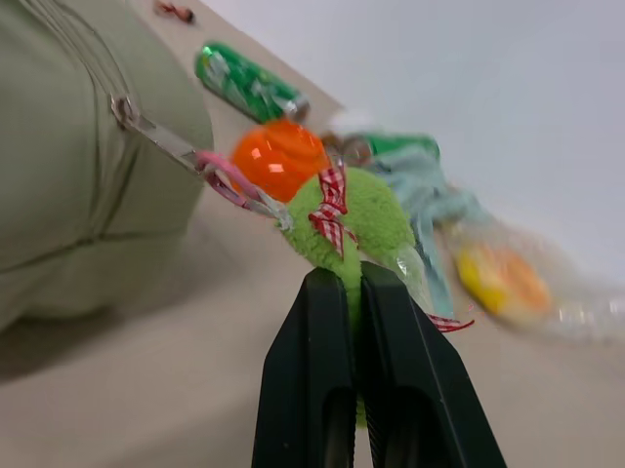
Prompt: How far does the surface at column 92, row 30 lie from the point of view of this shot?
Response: 13.2 centimeters

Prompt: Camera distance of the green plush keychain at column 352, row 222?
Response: 10.4 centimeters

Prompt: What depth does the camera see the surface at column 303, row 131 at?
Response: 37.6 centimeters

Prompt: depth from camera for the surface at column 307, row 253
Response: 9.9 centimeters

